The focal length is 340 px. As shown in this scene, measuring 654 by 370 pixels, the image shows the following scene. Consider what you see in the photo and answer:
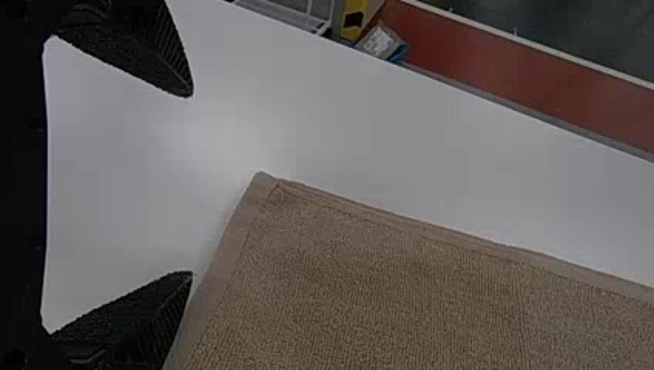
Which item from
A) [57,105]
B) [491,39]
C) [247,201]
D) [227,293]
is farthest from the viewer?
[491,39]

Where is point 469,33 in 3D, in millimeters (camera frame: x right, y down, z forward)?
(1047, -1106, 2437)

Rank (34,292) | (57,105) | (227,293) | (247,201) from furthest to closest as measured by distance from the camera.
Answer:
(57,105)
(247,201)
(227,293)
(34,292)

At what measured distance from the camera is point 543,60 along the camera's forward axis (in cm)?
235.4

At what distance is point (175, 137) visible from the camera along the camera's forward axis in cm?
27.5

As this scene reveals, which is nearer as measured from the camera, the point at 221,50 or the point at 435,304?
the point at 435,304

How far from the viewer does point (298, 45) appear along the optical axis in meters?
0.391

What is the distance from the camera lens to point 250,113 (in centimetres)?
30.8

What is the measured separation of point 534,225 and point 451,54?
2.194 meters

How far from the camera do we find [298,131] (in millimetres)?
303

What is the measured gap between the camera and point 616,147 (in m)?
1.824

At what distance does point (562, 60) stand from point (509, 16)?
0.661 m

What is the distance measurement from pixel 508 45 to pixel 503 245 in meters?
2.687

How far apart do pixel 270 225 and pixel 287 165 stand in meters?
0.064

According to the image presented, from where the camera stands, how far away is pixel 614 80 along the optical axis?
233.6 cm

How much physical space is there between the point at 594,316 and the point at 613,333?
0.013 metres

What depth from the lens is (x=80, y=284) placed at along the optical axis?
0.195 m

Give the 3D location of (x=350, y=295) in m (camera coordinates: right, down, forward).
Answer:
(0.015, 0.071, 0.211)

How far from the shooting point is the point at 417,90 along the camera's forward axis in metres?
0.374

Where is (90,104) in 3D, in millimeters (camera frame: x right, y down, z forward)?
(-203, -68, 283)

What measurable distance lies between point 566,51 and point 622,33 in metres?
0.988

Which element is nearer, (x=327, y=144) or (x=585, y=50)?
(x=327, y=144)

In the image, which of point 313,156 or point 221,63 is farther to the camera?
point 221,63
